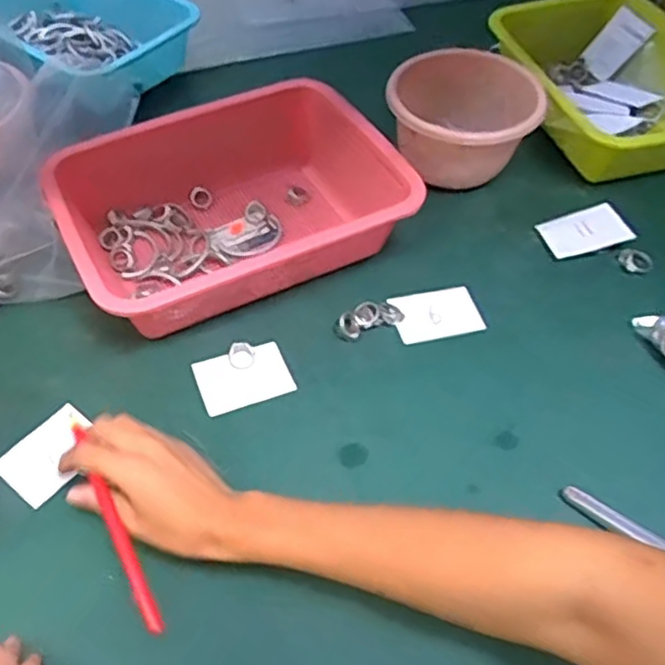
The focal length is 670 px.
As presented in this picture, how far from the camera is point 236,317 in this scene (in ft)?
1.954

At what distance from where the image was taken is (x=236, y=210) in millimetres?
694

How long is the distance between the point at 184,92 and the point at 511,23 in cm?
42.5

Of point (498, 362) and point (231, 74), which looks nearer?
point (498, 362)

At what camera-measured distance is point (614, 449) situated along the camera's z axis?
1.822 ft

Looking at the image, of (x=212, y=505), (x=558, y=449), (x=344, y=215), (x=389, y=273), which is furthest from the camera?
(x=344, y=215)

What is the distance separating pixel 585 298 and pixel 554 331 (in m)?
0.048

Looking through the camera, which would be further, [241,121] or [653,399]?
[241,121]

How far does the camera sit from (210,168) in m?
0.764

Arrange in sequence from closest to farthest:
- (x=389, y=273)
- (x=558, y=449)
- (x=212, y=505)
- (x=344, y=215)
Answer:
(x=212, y=505) → (x=558, y=449) → (x=389, y=273) → (x=344, y=215)

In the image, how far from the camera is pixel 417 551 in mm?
382

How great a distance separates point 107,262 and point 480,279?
0.348 meters

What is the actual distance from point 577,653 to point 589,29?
765 mm

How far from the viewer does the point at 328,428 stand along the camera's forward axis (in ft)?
1.749

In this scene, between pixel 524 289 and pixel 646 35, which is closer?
pixel 524 289

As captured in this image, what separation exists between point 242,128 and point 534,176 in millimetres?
313

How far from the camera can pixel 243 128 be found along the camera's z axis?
28.74 inches

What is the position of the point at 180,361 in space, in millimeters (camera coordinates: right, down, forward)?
(-131, 25, 564)

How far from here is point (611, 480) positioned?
53.9 cm

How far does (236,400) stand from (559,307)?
30.6cm

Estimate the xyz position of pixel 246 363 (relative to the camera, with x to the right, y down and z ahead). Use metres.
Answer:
(-0.074, 0.027, 0.565)

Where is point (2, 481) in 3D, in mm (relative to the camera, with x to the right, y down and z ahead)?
(-252, 114, 487)

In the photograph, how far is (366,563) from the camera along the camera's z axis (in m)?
0.391
